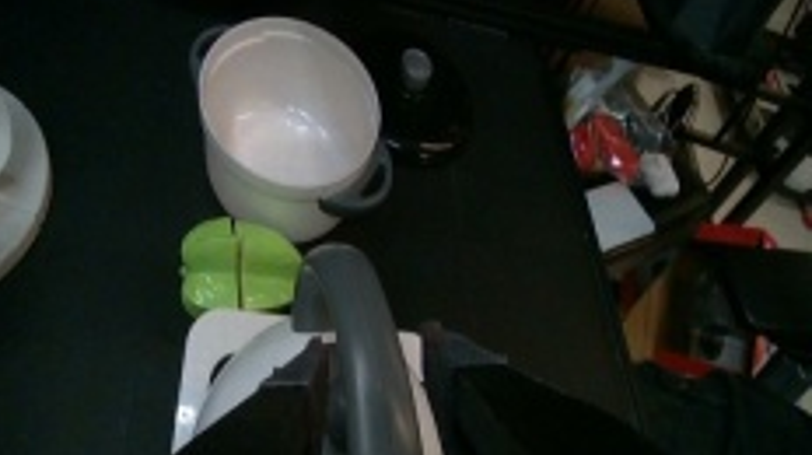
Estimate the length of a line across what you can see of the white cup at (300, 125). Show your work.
Actual span ≈ 12.3 cm
Endpoints: (203, 142), (379, 113)
Apparent span = sqrt((379 - 203)^2 + (142 - 113)^2) = 178 px
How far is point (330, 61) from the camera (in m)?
0.41
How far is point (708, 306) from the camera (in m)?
1.26
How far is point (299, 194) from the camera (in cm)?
33.1
